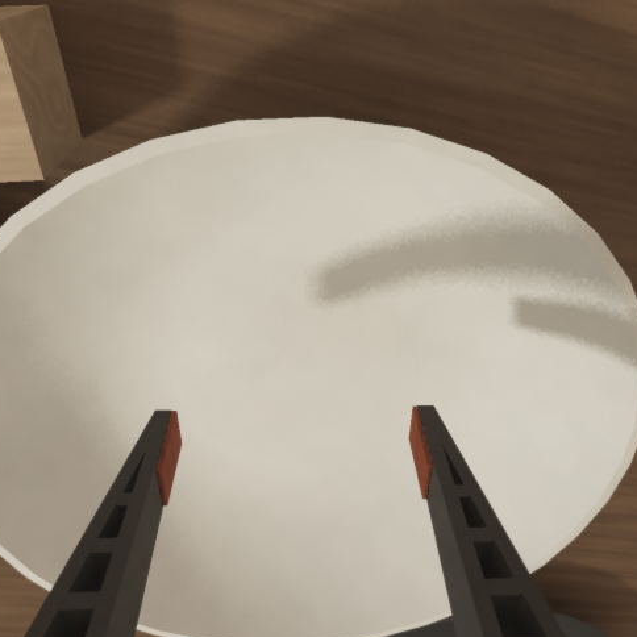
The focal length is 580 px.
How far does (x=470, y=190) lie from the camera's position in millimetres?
129

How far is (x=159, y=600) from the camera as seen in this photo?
0.203 meters

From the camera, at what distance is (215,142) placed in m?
0.109

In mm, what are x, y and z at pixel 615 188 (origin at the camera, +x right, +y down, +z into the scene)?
(83, -36, 161)

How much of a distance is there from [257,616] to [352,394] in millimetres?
90

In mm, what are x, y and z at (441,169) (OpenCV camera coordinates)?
(26, -32, 123)

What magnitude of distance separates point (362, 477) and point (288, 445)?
32mm

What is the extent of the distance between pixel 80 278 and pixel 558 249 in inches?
4.60

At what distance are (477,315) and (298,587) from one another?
0.400ft

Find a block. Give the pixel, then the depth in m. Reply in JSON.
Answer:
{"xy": [12, 96], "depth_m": 0.112}

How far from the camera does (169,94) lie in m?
0.140

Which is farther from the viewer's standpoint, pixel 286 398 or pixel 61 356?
pixel 286 398

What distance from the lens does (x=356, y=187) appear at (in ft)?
0.456

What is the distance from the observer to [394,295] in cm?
17.2

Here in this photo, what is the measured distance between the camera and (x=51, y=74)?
0.129 meters

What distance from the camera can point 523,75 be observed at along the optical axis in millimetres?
142

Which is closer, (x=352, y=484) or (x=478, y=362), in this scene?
(x=478, y=362)

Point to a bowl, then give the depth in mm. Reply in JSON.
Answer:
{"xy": [294, 370], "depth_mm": 185}
